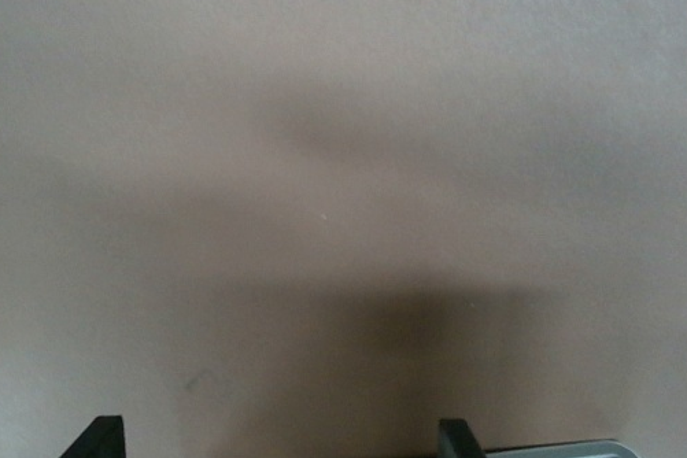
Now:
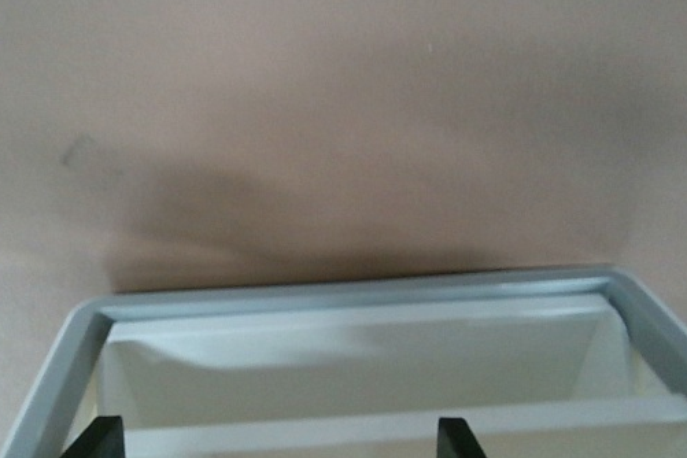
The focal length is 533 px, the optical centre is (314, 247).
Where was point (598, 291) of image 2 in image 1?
out of view
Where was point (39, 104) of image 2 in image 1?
[173, 351]
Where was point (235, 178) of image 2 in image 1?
[318, 394]
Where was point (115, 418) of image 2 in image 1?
on the gripper
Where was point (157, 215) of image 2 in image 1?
[254, 420]
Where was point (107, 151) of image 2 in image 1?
[221, 379]
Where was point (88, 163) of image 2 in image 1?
[205, 388]
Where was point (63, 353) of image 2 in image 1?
out of view
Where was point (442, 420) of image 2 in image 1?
on the gripper
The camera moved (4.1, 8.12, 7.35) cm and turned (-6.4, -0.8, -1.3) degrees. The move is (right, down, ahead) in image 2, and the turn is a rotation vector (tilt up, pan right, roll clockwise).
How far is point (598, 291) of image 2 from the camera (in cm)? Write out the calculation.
In image 1: out of view, so can't triangulate
Estimated depth: about 26.9 cm
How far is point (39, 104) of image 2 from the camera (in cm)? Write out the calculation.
In image 1: (173, 351)
Lens distortion: small
With the camera's turn undone = (173, 351) rotated by (6.4, 0.8, 1.3) degrees = (181, 287)
Shift in y = 287 - 104 = 183 px
Pixels from centre = 287 - 247 = 40 px
Depth = (focal length * move down - pixels from centre * move ahead) / shift = (533 * 8.12 - 40 * 7.35) / 183 = (4327.96 - 294) / 183 = 4033.96 / 183 = 22.0 cm
